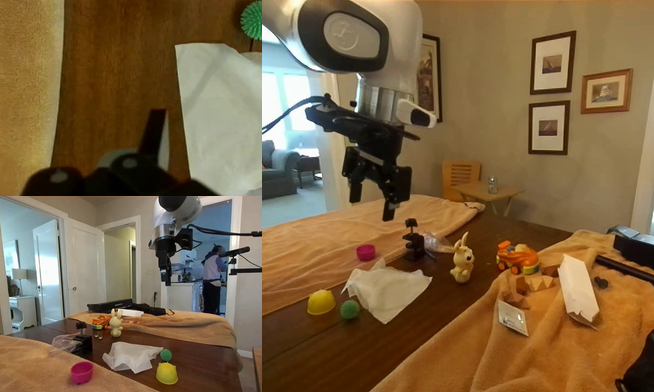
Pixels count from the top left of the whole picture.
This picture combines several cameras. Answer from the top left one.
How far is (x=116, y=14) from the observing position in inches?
15.41

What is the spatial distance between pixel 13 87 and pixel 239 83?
22.4 centimetres

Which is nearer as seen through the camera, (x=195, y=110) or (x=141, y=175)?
(x=141, y=175)

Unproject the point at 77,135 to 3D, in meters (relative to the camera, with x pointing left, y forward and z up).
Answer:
(0.053, 0.427, -0.038)

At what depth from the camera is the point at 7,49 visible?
0.391 metres

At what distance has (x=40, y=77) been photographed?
1.310 feet

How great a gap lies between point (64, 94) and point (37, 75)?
1.28 inches

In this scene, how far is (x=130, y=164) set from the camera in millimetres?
118

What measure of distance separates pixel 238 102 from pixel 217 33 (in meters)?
0.080

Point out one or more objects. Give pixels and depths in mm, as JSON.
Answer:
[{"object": "green spiky ball", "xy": [259, 19], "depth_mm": 366}]

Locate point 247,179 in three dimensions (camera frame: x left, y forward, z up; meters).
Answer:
(-0.132, 0.444, -0.094)

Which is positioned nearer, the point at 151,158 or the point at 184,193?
the point at 184,193

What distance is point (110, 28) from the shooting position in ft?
1.296

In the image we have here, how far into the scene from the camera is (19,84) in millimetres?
401

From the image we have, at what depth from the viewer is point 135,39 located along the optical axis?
15.72 inches

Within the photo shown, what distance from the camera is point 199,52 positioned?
0.404 metres

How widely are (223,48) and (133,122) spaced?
0.122m

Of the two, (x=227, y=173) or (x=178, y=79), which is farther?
(x=227, y=173)
